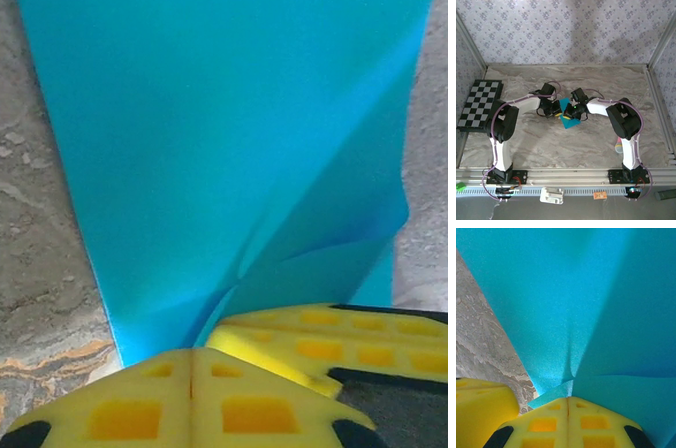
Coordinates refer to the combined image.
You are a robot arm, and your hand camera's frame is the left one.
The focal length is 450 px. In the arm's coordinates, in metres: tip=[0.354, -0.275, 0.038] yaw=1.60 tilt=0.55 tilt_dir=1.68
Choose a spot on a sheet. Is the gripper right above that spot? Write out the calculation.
Sheet: at (234, 100)
Where the gripper would land: (146, 324)
Gap right in the picture ≈ 0.023 m
Gap up in the picture ≈ 0.051 m
Picture right, in the arm's axes = (cos(yaw), sin(yaw)) = (cos(1.60), sin(1.60)) = (-0.029, 1.000)
Picture up, in the arm's axes = (-sin(yaw), cos(yaw)) = (-1.000, -0.029)
Move = gap right × picture right + gap up × picture up = 0.023 × (-0.029, 1.000) + 0.051 × (-1.000, -0.029) = (-0.052, 0.022) m
Goal = tip + move = (0.354, -0.275) + (-0.052, 0.022) = (0.302, -0.253) m
Length of the move = √((-0.052)² + 0.022²) = 0.056 m
Lined up (within 0.02 m)? 0.056 ≥ 0.02, so no
